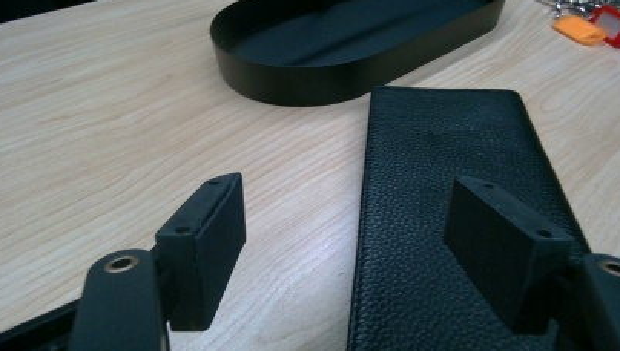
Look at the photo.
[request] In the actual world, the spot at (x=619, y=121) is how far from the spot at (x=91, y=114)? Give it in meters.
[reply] ~0.360 meters
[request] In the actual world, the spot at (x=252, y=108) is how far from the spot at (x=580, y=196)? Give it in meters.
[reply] ~0.204 meters
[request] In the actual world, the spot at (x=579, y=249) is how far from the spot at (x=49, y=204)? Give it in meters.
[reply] ~0.255 meters
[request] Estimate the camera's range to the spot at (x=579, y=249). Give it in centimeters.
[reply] ~12.4 centimeters
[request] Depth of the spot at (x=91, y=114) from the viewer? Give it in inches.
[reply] ~9.6 inches
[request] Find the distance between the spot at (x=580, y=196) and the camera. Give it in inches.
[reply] ~6.7 inches
